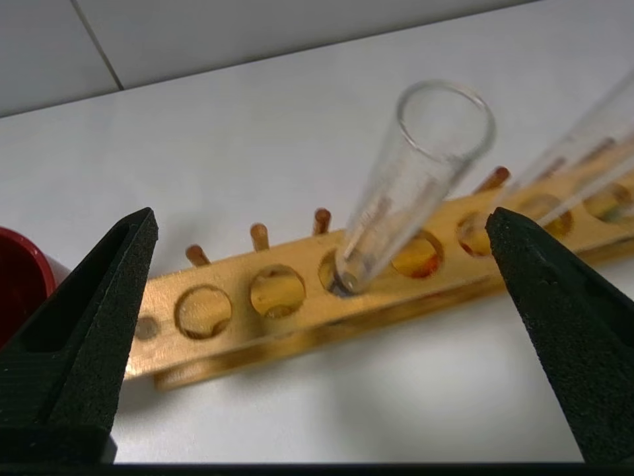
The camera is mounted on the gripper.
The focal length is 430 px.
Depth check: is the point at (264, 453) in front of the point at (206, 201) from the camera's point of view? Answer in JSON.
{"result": true}
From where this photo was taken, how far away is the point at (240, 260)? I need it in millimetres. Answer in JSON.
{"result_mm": 173}
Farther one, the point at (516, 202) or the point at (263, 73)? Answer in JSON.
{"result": "point at (263, 73)"}
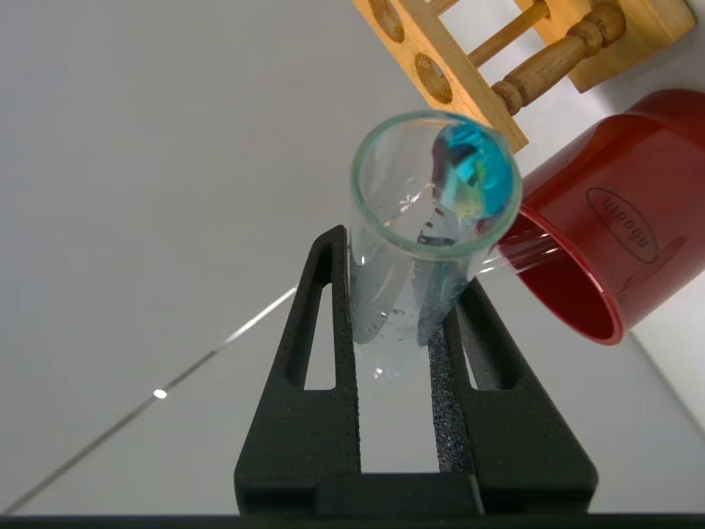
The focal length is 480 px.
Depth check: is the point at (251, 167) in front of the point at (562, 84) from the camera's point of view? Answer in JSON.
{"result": false}
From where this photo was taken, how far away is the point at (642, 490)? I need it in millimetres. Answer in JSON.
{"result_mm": 438}
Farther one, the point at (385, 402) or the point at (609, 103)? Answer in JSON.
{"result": "point at (385, 402)"}
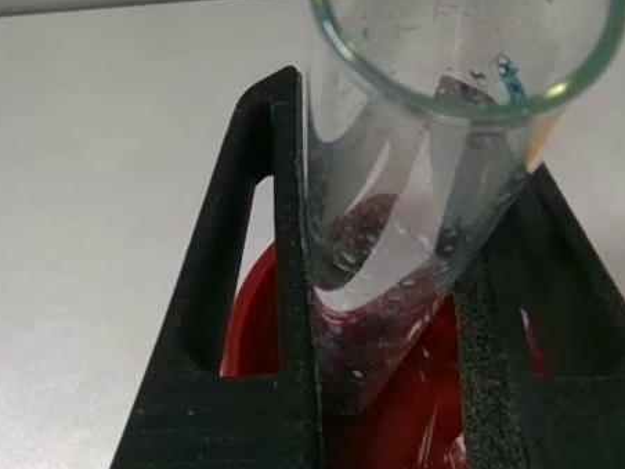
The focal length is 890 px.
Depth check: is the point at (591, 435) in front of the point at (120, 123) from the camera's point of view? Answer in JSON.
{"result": true}
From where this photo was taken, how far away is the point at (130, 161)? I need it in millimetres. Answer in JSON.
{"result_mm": 338}
